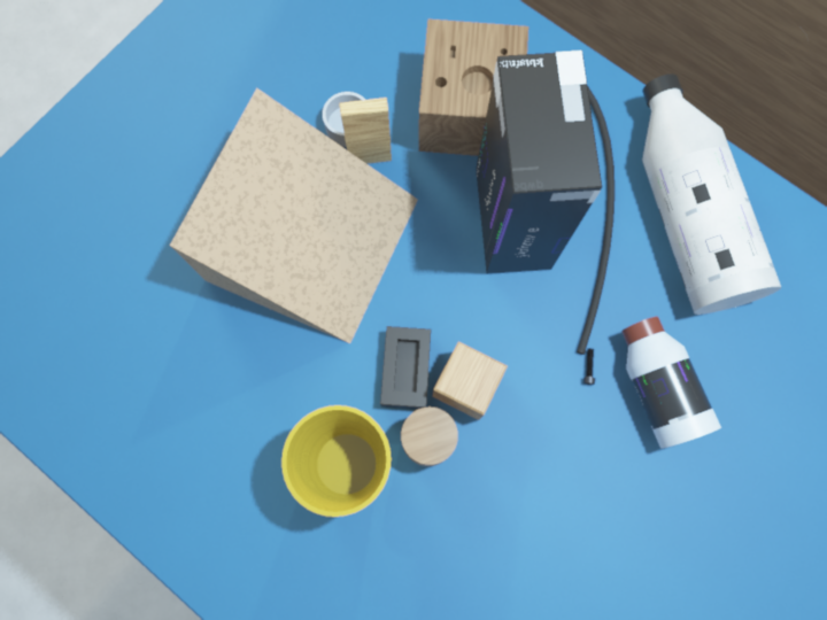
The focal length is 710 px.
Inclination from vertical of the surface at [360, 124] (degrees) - 0 deg
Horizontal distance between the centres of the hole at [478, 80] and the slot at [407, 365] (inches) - 9.0 in
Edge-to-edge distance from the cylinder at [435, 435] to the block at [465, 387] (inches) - 0.4 in
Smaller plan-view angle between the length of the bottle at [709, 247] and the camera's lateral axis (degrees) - 77 deg
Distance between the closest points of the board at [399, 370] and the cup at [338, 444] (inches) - 0.9 in
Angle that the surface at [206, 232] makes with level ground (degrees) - 33 deg
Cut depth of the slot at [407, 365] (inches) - 0.4 in
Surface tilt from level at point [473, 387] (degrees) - 0 deg
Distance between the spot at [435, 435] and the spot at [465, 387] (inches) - 1.7 in
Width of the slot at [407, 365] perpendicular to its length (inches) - 0.7 in
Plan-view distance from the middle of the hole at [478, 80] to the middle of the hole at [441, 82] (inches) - 1.2 in
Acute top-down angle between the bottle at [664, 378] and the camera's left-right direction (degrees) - 70 deg
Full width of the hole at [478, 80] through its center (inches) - 1.0 in
